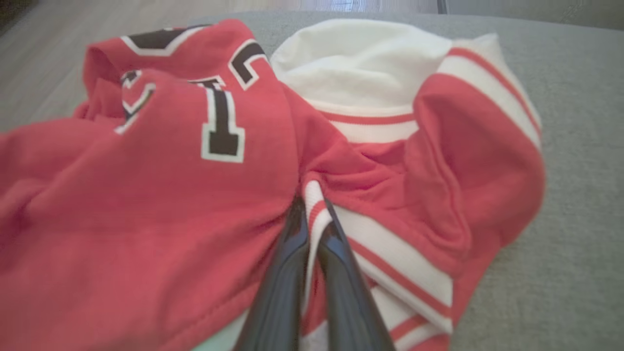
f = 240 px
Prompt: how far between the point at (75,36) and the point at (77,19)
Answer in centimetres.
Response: 11

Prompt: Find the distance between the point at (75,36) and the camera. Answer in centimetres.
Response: 93

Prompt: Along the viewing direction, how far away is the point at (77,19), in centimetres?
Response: 96

